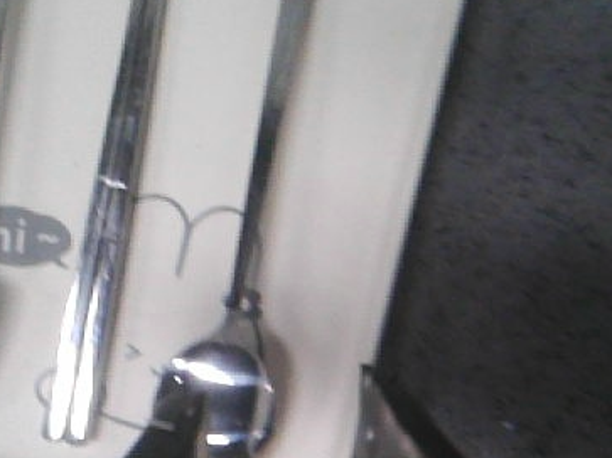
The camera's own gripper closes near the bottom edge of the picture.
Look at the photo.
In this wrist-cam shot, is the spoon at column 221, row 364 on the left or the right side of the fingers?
That's left.

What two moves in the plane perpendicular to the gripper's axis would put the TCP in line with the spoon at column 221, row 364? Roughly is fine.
Move 2 cm left and 5 cm down.

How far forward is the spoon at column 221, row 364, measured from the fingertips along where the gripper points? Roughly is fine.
Around 12 cm forward.

